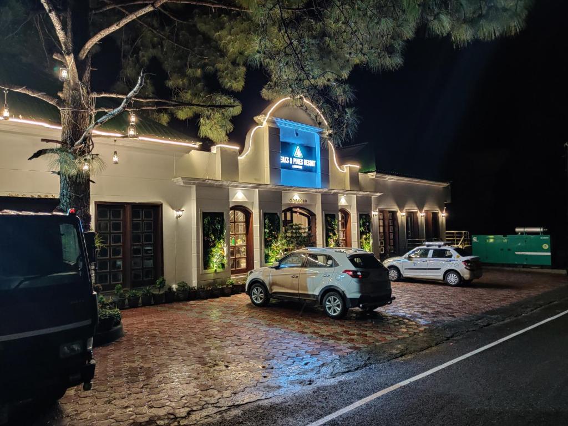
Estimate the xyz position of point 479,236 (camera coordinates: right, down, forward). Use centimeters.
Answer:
(1128, 136, 2255)

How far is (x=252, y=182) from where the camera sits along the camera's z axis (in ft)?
51.2

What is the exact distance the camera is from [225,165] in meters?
14.8

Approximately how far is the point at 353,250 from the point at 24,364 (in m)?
7.63

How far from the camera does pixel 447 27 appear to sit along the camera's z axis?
717cm

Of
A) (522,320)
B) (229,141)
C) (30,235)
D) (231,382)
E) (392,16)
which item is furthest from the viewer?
(229,141)

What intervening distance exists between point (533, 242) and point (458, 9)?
56.3ft

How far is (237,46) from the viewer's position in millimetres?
11773

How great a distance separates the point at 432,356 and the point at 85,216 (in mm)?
7726

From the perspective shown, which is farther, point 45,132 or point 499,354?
point 45,132

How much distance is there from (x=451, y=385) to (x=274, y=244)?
36.0ft

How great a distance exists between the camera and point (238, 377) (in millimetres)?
6117

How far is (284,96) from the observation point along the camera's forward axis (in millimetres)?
9812

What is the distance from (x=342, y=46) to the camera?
8938 mm

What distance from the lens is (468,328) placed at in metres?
8.93

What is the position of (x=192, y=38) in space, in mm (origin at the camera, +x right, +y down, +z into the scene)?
(-2968, -5639, 12633)

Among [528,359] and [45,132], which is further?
[45,132]

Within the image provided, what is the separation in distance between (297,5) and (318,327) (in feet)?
23.5

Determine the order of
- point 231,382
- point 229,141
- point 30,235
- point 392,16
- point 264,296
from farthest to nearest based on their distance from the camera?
point 229,141 → point 264,296 → point 392,16 → point 231,382 → point 30,235

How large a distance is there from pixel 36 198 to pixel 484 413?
11.6 m

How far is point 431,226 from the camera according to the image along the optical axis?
25.9m

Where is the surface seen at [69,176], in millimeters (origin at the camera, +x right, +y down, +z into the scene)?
(-4666, -801, 8484)
